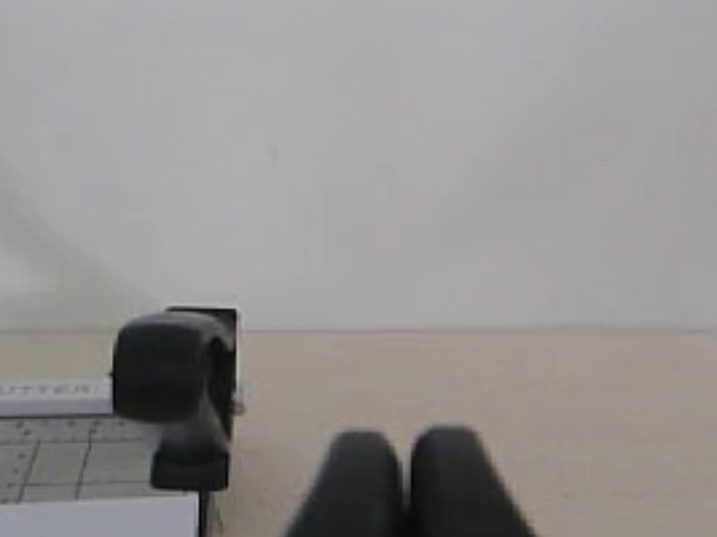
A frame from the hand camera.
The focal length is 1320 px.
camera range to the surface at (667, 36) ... 0.645m
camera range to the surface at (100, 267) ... 0.705m
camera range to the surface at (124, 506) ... 0.506m
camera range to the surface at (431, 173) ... 0.680m
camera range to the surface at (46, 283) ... 0.710m
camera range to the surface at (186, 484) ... 0.519m
